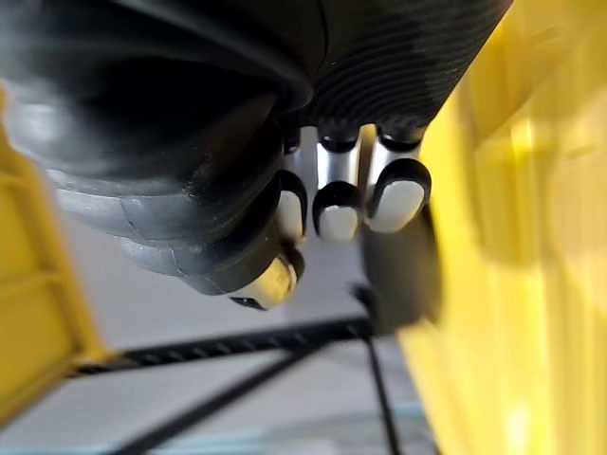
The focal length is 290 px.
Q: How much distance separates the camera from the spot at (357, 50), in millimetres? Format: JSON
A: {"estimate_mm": 64}
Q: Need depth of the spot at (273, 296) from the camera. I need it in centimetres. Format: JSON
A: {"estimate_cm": 10.2}
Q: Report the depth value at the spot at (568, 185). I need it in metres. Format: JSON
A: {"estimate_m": 0.139}
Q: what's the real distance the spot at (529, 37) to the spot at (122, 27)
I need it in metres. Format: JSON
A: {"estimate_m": 0.128}
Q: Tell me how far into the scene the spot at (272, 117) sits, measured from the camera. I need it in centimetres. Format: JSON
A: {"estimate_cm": 7.1}
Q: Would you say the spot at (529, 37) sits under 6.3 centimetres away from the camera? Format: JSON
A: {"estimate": false}
